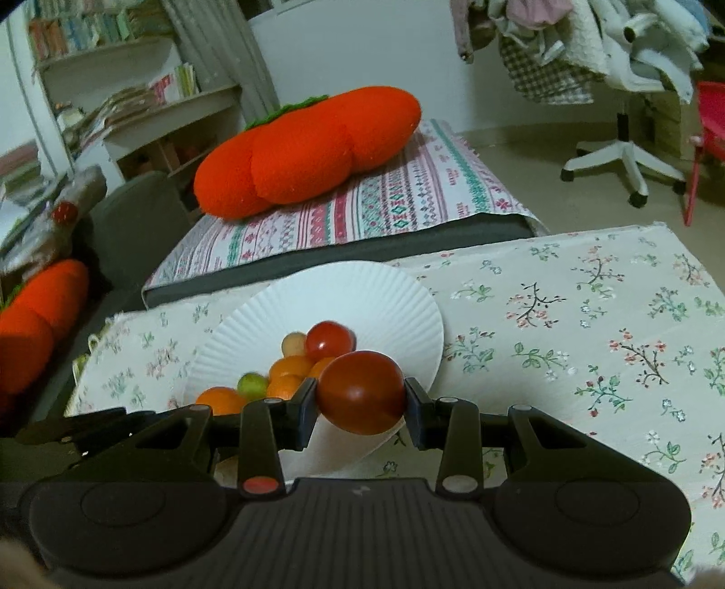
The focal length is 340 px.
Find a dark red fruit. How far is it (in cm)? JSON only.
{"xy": [360, 392], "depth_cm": 11.9}
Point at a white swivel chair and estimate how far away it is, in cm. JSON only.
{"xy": [625, 159], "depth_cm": 85.5}
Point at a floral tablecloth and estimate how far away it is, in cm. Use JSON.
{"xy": [589, 317], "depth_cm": 23.4}
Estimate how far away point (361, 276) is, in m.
0.30
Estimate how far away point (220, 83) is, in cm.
143.5
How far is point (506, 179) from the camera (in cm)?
120.7
